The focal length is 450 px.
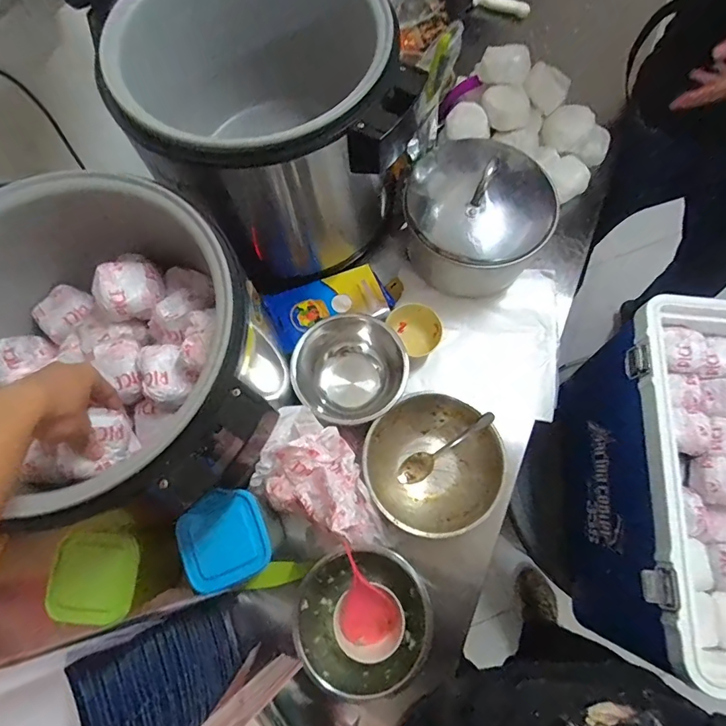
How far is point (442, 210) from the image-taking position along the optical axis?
0.741 meters

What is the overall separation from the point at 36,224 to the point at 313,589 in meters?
0.589

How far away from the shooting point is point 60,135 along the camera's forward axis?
0.769 meters

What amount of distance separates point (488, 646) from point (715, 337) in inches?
41.92

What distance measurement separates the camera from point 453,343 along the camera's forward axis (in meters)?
0.759

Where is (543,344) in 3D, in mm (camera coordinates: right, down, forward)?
(296, -30, 738)

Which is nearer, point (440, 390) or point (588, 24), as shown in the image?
point (440, 390)

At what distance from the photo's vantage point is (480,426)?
0.638m

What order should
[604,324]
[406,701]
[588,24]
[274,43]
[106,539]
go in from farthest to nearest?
[604,324], [588,24], [274,43], [406,701], [106,539]

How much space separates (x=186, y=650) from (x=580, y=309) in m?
1.548

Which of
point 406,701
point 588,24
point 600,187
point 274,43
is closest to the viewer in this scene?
point 406,701

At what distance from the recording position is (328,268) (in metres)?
0.780

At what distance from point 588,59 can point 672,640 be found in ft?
3.420

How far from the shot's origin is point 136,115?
1.669 feet

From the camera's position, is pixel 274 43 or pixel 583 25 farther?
pixel 583 25

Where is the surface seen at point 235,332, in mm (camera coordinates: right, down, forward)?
(-123, -29, 435)

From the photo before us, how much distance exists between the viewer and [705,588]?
0.602 m

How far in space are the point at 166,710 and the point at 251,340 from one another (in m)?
0.358

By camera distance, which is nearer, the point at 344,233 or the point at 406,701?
the point at 406,701

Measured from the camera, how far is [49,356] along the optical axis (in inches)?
22.77

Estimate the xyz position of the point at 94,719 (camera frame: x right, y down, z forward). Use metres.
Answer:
(-0.198, 0.263, 0.332)

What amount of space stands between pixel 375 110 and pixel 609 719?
2.046 ft

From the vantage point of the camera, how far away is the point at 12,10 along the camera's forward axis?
70.5 cm
